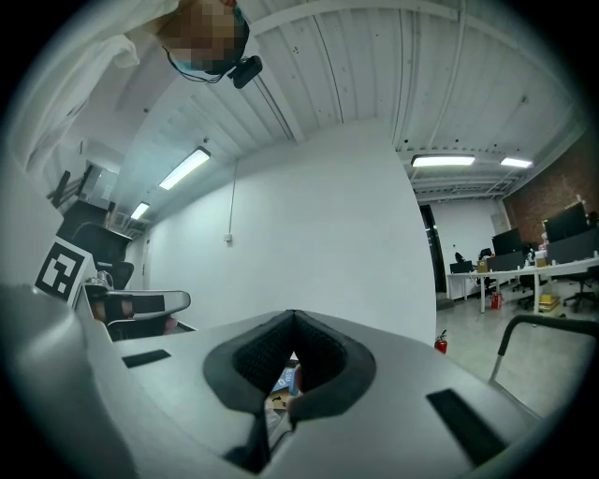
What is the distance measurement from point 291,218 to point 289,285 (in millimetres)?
610

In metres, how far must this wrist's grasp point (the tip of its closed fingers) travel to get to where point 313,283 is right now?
1.064

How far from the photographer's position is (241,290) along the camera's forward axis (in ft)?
4.404

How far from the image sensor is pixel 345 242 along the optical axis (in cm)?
110.0

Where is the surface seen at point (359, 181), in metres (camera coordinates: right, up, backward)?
(0.536, 0.538, -1.152)

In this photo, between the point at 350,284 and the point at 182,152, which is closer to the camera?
the point at 350,284

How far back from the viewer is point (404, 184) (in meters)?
1.013

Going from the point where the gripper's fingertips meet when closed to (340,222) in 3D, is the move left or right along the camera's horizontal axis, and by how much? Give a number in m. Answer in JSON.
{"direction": "right", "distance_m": 0.344}

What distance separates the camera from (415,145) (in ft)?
5.061

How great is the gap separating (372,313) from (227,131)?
240.2 centimetres

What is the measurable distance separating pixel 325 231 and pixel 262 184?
92.1 cm

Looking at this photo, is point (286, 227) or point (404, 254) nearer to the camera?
point (404, 254)

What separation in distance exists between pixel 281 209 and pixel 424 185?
320.1 centimetres

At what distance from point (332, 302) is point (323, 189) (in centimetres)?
98.7

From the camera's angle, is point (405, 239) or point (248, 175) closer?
point (405, 239)

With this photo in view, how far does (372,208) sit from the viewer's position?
3.530 feet

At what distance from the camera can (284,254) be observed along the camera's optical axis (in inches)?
49.63

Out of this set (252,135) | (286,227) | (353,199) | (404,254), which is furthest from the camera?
(252,135)

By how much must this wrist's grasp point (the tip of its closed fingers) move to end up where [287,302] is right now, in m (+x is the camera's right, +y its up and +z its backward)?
(-0.096, -0.469, -1.056)

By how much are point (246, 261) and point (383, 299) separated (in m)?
1.274

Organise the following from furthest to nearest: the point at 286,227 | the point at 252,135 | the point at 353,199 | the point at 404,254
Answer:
1. the point at 252,135
2. the point at 286,227
3. the point at 353,199
4. the point at 404,254

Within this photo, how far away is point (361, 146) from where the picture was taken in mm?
1209

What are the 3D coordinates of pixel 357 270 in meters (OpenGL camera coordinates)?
(0.446, -0.220, -1.029)

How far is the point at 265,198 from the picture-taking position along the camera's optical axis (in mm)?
1463

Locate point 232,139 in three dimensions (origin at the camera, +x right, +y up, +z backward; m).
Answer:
(-0.864, 1.319, -1.489)

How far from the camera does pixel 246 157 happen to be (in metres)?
1.749

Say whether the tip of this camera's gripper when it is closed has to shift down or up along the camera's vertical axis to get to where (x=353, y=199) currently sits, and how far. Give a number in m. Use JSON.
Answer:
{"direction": "up", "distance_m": 0.417}
